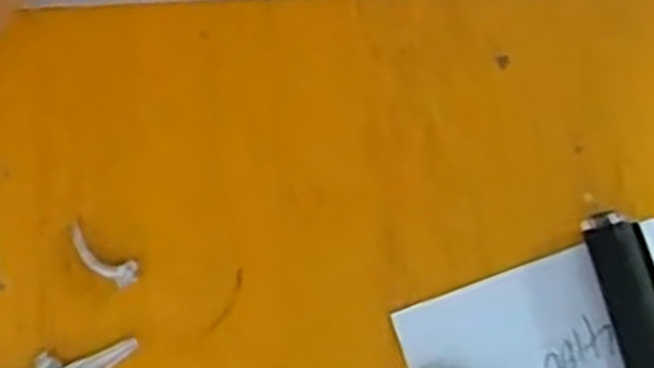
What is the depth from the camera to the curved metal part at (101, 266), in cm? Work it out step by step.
Edge pixels: (69, 232), (140, 277)
True span across the line of sight ~ 2.1 cm
Apparent span = sqrt((140 - 69)**2 + (277 - 232)**2) = 84 px
Focal length ~ 990 px
Depth = focal length * true span / apparent span = 990 * 2.1 / 84 = 24.8 cm
